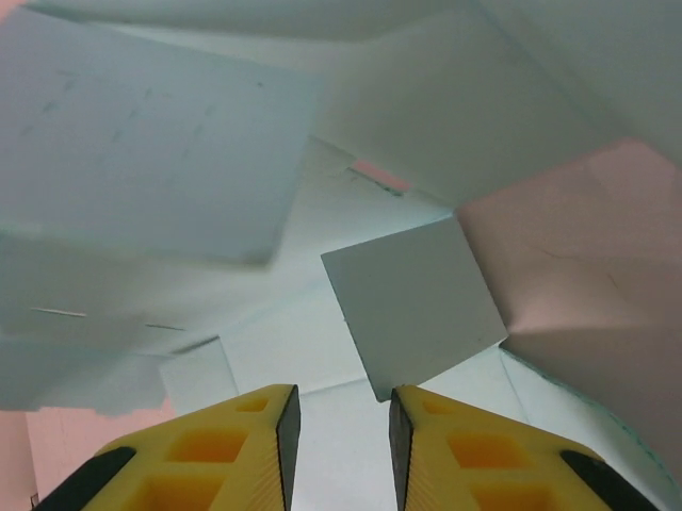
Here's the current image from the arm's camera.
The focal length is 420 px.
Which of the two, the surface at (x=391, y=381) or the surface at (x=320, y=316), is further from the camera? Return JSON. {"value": "surface at (x=320, y=316)"}
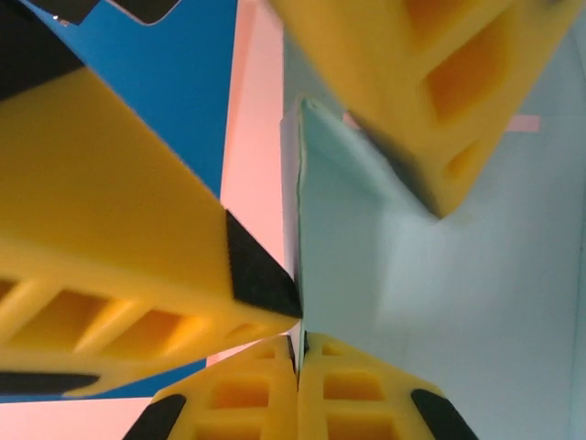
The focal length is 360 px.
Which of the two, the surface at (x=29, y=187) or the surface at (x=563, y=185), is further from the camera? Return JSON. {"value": "surface at (x=563, y=185)"}
